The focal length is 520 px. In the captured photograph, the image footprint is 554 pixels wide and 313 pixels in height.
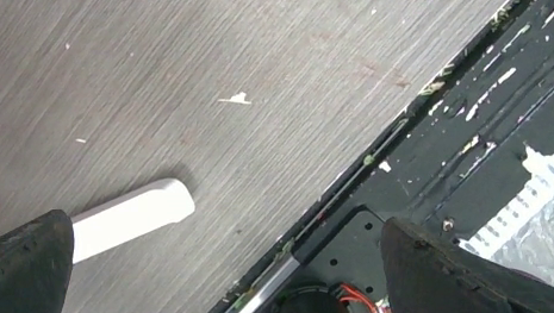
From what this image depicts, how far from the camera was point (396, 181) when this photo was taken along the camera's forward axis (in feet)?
1.351

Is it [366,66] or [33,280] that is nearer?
[33,280]

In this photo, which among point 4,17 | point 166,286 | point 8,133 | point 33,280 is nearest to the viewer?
point 33,280

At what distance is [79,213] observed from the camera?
15.42 inches

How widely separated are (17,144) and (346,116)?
0.813 ft

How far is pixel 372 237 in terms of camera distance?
416 mm

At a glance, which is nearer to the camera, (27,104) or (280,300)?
(27,104)

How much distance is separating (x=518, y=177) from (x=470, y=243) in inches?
2.53

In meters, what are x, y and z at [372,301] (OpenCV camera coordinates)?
(0.078, 0.120, 0.432)

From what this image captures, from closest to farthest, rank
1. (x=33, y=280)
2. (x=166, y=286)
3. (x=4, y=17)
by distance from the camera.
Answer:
(x=33, y=280)
(x=4, y=17)
(x=166, y=286)

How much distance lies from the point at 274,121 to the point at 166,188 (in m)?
0.094

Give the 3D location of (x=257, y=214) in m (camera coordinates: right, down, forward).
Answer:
(-0.016, 0.046, 0.409)

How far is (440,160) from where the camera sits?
0.410 metres

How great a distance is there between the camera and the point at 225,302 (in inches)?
16.90

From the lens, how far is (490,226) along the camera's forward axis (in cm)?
42.9

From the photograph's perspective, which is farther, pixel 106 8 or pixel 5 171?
pixel 5 171

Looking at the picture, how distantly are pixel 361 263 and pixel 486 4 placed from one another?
216mm

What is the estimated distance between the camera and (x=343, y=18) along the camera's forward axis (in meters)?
0.372

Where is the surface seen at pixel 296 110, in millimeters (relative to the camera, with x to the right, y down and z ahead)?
(13, -34, 387)

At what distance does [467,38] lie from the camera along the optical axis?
0.386 meters

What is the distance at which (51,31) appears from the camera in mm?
350

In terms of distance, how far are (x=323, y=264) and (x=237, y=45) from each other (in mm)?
186

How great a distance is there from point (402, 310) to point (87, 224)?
0.298 m
